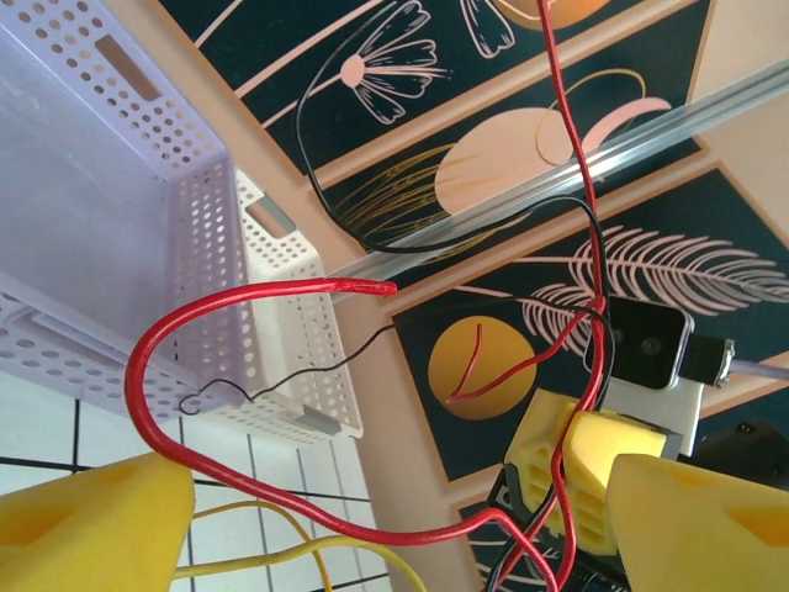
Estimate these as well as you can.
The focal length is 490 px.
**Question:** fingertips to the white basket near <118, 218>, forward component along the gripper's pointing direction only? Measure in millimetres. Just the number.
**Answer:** 364

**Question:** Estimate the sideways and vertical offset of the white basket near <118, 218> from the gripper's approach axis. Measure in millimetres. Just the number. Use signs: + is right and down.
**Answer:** (-257, 61)

